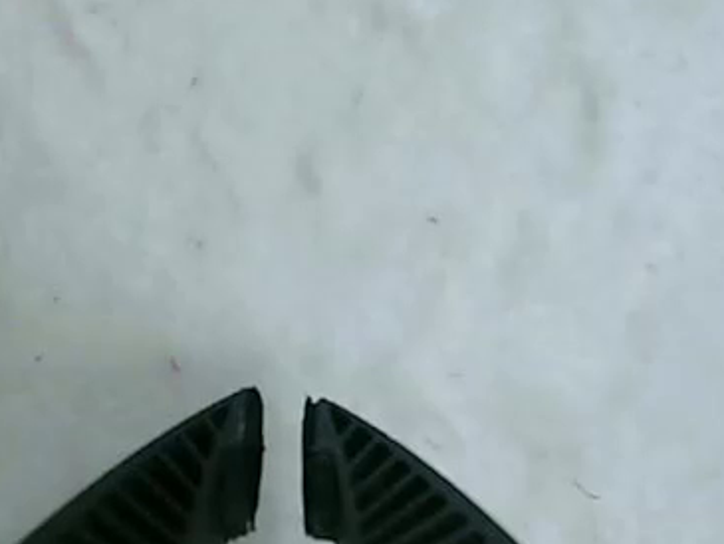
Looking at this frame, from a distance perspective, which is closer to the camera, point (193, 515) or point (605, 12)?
point (193, 515)

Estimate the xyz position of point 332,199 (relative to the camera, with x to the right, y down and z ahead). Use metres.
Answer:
(-0.006, -0.014, 0.180)

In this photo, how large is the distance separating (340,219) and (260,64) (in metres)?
0.04

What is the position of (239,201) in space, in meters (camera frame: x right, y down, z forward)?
(-0.024, -0.014, 0.176)

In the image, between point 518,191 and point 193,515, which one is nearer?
point 193,515

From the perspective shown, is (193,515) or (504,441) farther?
(504,441)

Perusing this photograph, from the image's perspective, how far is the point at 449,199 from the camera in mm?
185

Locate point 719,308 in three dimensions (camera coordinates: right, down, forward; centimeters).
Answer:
(7.4, 0.8, 19.3)

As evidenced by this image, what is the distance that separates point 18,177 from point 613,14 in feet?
0.42

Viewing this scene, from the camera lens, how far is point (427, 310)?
18.1cm

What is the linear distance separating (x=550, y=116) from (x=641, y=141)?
0.067 feet

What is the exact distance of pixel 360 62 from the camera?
18.5 centimetres

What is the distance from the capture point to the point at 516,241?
0.19m

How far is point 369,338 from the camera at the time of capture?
6.99 inches

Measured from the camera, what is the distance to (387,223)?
18.2 centimetres

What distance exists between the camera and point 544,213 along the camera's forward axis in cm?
18.9

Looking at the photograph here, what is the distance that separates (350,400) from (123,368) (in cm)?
4.4

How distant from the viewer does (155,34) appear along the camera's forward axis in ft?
0.58

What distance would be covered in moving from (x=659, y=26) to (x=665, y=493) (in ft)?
0.32

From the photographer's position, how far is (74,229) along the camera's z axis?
6.66 inches

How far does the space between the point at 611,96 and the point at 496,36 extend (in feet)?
0.09
